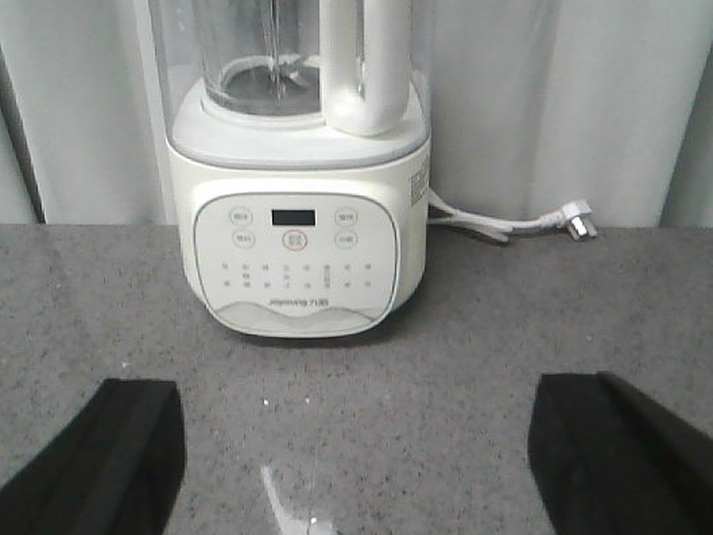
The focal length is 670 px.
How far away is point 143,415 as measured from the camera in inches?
3.80

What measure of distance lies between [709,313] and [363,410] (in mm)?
319

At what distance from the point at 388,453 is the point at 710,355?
279mm

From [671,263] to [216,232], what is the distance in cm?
43.4

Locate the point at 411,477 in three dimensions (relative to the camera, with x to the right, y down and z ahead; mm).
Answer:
(37, 140, 448)

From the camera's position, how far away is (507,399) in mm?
502

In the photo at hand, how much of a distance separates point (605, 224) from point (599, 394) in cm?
63.3

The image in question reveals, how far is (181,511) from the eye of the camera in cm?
42.9

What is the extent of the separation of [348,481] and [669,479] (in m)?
0.384

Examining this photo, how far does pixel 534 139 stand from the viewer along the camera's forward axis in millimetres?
645

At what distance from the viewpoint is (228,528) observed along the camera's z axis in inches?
16.57

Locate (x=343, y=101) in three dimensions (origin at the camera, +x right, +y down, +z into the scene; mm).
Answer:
(-10, -120, 476)

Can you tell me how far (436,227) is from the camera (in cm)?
68.8

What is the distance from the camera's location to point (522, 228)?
2.158 ft

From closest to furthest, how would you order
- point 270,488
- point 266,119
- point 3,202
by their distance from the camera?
point 270,488 → point 266,119 → point 3,202

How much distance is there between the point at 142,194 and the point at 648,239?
516 millimetres

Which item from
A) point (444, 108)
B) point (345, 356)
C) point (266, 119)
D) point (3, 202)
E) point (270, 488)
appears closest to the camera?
point (270, 488)

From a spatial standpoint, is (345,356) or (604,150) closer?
(345,356)

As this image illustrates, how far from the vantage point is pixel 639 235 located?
2.218 feet

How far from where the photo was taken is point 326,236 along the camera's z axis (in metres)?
0.472

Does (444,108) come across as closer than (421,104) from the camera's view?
No

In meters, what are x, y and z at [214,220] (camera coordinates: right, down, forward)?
(-0.099, -0.033, 0.466)

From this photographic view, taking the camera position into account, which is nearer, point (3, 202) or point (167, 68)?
point (167, 68)
